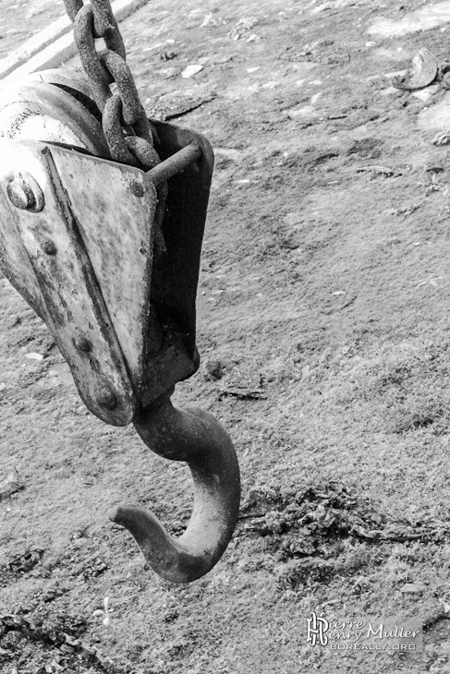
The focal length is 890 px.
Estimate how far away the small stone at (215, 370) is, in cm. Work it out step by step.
Opposite edges: (214, 359), (214, 380)
True size ≈ 7.9 cm
Apparent size = 380 − 359 = 21 px
Distance = focal length × true size ÷ apparent size = 890 × 7.9 ÷ 21 = 334.8 cm
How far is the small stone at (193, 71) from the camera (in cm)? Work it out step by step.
Opposite edges: (181, 77), (201, 65)
True size ≈ 17.0 cm
Apparent size = √((201 − 181)² + (77 − 65)²) = 23 px
Distance = focal length × true size ÷ apparent size = 890 × 17.0 ÷ 23 = 657.8 cm
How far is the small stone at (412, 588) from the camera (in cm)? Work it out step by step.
Opposite edges: (400, 588), (422, 589)
True size ≈ 5.8 cm
Apparent size = √((422 − 400)² + (589 − 588)²) = 22 px
Distance = focal length × true size ÷ apparent size = 890 × 5.8 ÷ 22 = 234.6 cm
